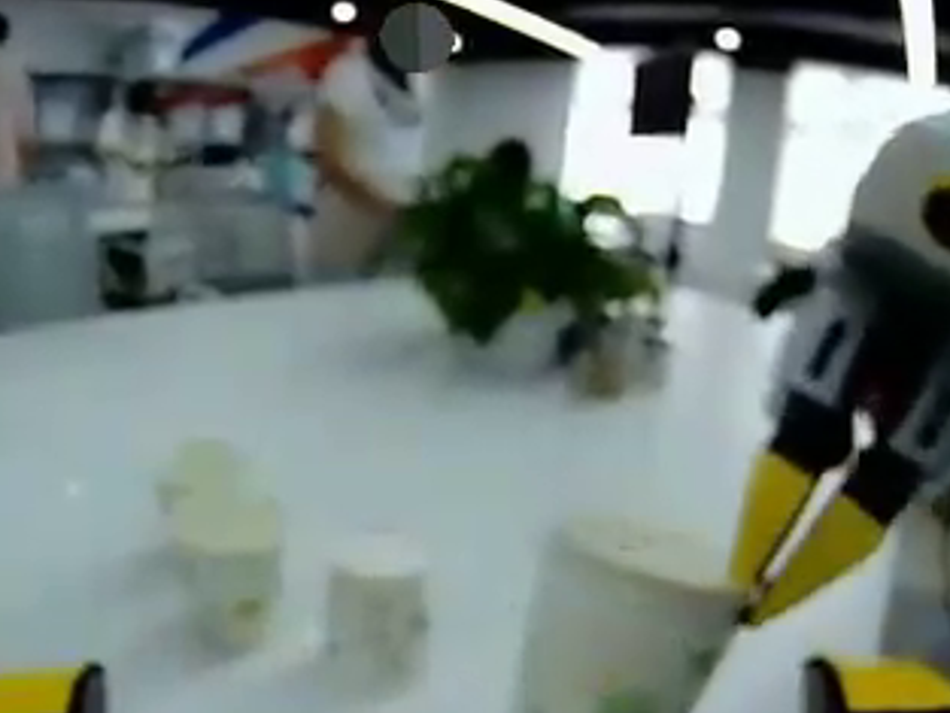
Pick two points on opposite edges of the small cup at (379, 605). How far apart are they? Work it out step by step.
Actual size ≈ 5.2 cm
Opposite edges: (326, 605), (426, 605)
Apparent size = 426 - 326 = 100 px
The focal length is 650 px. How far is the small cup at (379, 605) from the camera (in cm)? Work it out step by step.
Depth = focal length × actual size / apparent size = 650 × 5.2 / 100 = 33.8 cm
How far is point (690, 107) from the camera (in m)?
1.916
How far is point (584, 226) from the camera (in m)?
0.827
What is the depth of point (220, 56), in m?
4.808
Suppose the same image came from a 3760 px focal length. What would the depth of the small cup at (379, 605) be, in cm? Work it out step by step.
Depth = focal length × actual size / apparent size = 3760 × 5.2 / 100 = 195.5 cm
